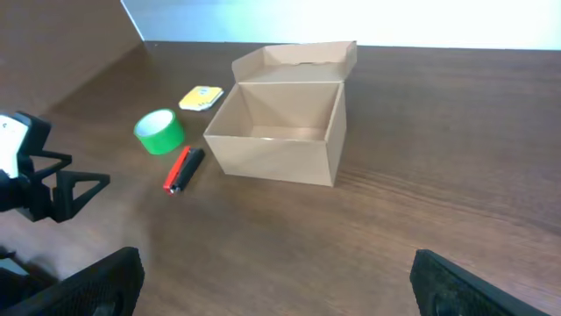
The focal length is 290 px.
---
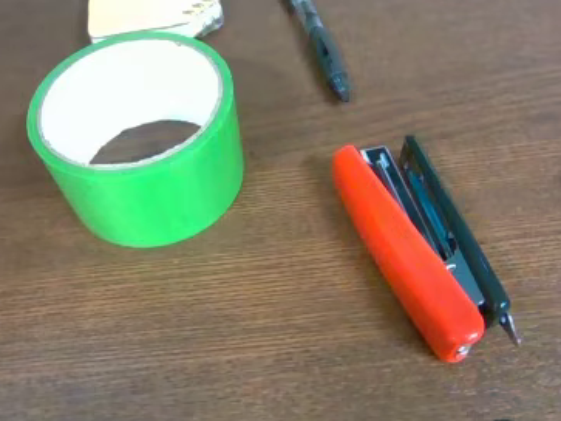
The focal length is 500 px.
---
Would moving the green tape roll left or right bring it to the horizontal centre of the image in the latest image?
Right

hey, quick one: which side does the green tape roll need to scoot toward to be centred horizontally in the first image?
Right

